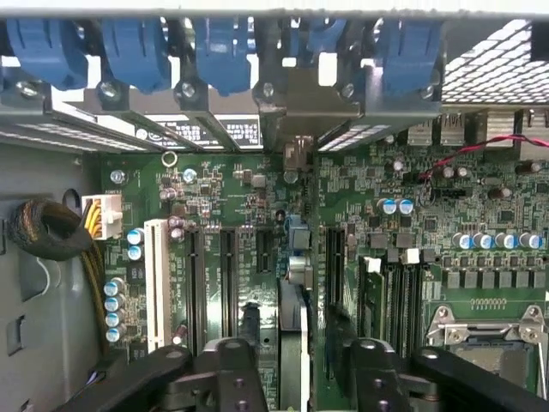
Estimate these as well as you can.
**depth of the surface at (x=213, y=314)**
20.0 cm

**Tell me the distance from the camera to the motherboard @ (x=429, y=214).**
19.9 cm

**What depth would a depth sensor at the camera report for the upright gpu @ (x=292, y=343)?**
13.0 cm

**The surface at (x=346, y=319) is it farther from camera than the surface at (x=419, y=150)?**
no

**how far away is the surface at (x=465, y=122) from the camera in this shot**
18.0 cm

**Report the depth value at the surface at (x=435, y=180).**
19.7 cm

